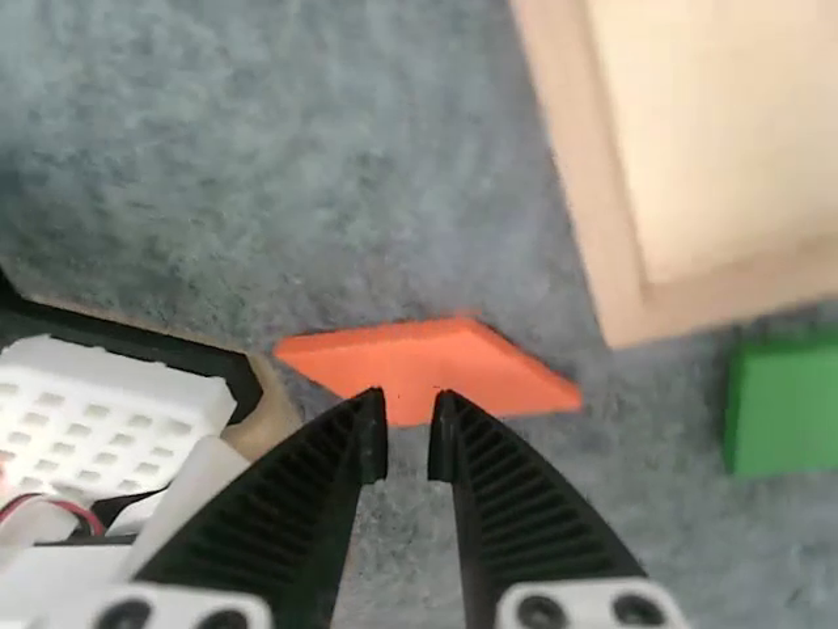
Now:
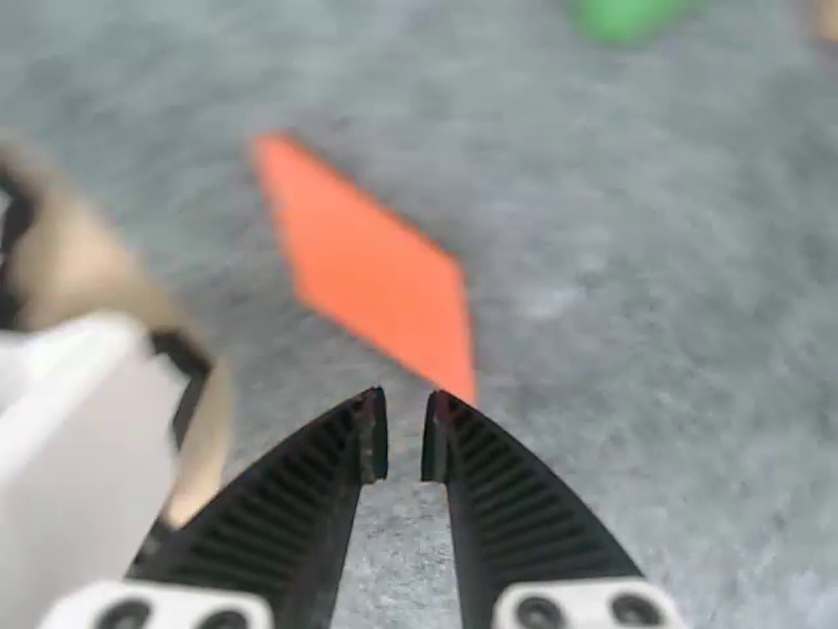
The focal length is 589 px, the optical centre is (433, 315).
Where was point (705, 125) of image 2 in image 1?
[767, 507]
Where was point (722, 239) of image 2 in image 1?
[746, 569]
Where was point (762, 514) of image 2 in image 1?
out of view
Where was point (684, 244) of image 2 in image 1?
[720, 565]
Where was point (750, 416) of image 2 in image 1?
out of view
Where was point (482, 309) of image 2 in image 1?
hidden
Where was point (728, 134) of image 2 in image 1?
[780, 516]
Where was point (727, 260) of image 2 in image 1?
[744, 581]
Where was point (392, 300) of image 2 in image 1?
hidden
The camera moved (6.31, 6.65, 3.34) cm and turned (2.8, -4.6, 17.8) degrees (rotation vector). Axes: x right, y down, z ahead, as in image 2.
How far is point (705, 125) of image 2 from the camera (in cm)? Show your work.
In image 1: (767, 507)
Lens distortion: small
Corrected for the turn = (767, 507) rotated by (-2.8, 4.6, -17.8) degrees = (888, 423)
Shift in y = 423 - 125 = 298 px
Pixels from centre = 423 - 315 = 108 px
Depth = (focal length * move down - pixels from centre * move ahead) / shift = (589 * 6.65 - 108 * 3.34) / 298 = (3916.85 - 360.72) / 298 = 3556.13 / 298 = 11.9 cm
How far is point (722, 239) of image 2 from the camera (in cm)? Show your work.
In image 1: (746, 569)
Lens distortion: small
Corrected for the turn = (746, 569) rotated by (-2.8, 4.6, -17.8) degrees = (889, 494)
Shift in y = 494 - 239 = 255 px
Pixels from centre = 494 - 315 = 179 px
Depth = (focal length * move down - pixels from centre * move ahead) / shift = (589 * 6.65 - 179 * 3.34) / 255 = (3916.85 - 597.86) / 255 = 3318.99 / 255 = 13.0 cm
